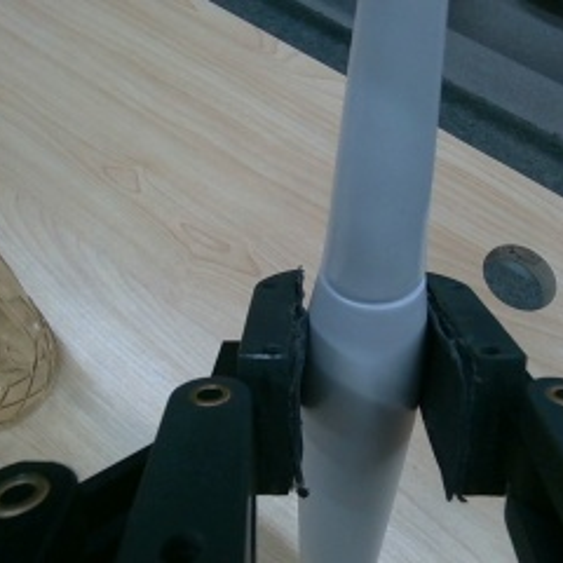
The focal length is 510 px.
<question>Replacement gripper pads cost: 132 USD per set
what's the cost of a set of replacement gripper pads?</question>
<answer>A set of replacement gripper pads costs 132 USD.</answer>
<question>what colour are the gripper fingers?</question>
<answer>The gripper fingers are black.</answer>
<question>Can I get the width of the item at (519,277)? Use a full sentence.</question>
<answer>The estimated width of the item at (519,277) is 4.8 centimeters.</answer>
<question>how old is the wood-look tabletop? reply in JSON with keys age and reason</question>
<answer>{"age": null, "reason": "can't tell the tabletop's age from a photo"}</answer>
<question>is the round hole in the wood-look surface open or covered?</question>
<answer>Open</answer>
